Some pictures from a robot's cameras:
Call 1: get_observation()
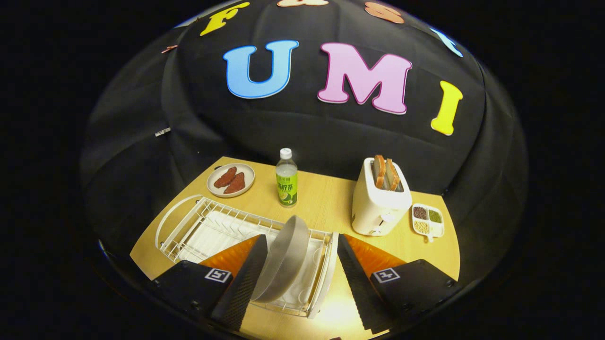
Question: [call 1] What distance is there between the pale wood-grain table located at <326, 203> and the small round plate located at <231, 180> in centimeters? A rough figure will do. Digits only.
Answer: 37

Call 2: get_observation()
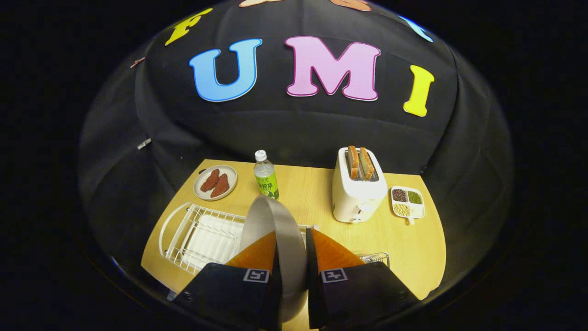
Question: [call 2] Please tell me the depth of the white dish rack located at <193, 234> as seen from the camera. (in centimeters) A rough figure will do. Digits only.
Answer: 37

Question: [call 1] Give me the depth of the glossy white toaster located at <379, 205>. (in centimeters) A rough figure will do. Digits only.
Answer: 31

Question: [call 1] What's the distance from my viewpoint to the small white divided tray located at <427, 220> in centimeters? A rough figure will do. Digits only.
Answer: 40

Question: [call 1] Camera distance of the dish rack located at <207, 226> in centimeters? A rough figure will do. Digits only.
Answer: 38

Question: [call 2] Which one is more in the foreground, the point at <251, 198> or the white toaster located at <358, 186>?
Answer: white toaster located at <358, 186>

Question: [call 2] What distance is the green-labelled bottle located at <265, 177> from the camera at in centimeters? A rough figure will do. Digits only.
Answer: 40

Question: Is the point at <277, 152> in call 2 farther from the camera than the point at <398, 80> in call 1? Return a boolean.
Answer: True

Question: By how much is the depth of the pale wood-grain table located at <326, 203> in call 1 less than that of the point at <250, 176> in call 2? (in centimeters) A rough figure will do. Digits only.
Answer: 10

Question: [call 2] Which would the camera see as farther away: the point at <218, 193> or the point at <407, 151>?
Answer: point at <407, 151>

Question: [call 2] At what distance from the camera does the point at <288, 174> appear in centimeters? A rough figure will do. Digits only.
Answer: 61

